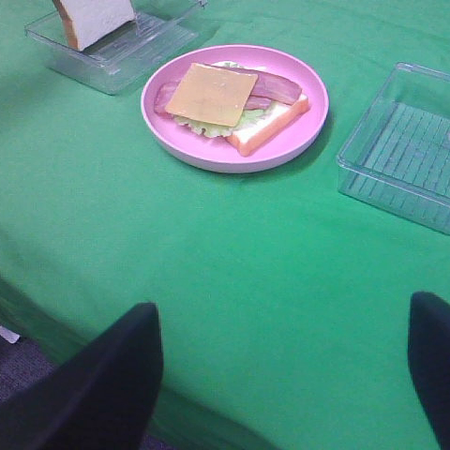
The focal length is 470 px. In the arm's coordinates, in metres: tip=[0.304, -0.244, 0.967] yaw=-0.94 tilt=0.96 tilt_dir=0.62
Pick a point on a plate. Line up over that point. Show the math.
Plate: at (302, 127)
Going straight down, the gripper lands: below the image
Error right in the image ≈ 0.042 m
Error up in the image ≈ 0.322 m
Image right, in the arm's axes = (cos(yaw), sin(yaw)) = (cos(-0.94), sin(-0.94)) = (0.590, -0.808)
Image up, in the arm's axes = (-sin(yaw), cos(yaw)) = (0.808, 0.590)
Move = error right × image right + error up × image up = 0.042 × (0.590, -0.808) + 0.322 × (0.808, 0.590) = (0.285, 0.156) m
Target = tip + move = (0.304, -0.244) + (0.285, 0.156) = (0.589, -0.088) m
Length of the move = √(0.285² + 0.156²) = 0.325 m
Already lined up (within 0.02 m)? 0.325 ≥ 0.02, so no
